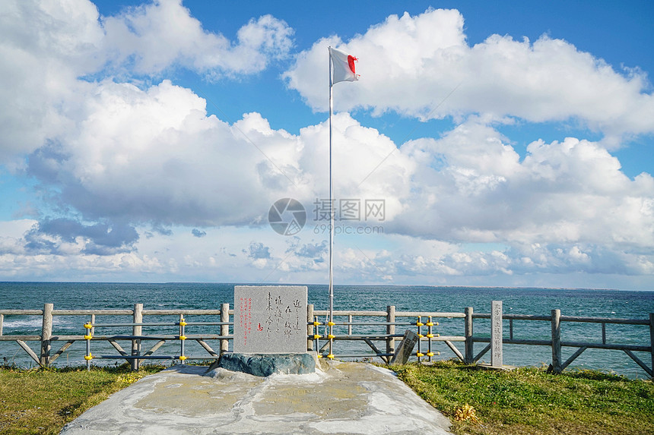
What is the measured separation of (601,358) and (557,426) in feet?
49.5

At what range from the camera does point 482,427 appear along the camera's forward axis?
6848 mm

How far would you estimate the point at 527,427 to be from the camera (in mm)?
6938

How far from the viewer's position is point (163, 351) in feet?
68.6

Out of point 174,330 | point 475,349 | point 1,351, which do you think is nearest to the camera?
point 1,351

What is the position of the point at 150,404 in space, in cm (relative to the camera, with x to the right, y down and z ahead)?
(-273, 290, 711)

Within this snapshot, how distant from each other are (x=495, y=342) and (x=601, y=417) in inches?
142

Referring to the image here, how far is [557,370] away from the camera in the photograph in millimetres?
11000

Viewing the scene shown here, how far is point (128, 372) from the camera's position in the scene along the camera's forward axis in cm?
1065

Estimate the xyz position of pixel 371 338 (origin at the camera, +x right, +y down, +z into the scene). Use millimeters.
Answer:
(1129, 3067, 11625)

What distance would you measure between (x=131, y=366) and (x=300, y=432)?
6.64 metres

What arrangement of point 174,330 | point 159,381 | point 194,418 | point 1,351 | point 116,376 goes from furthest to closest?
point 174,330, point 1,351, point 116,376, point 159,381, point 194,418

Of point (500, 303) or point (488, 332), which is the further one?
point (488, 332)

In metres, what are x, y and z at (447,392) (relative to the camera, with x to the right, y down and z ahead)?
(2.28, 3.32, 8.67)

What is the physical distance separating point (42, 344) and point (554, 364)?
12.4m

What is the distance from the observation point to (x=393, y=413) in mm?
6867

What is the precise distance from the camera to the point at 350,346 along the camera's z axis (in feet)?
73.3

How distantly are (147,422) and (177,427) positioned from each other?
0.50 meters

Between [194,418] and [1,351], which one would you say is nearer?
[194,418]

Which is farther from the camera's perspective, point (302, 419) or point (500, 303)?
point (500, 303)

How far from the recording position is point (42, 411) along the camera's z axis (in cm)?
749

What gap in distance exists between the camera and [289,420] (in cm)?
645

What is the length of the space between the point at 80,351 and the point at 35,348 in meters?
4.34
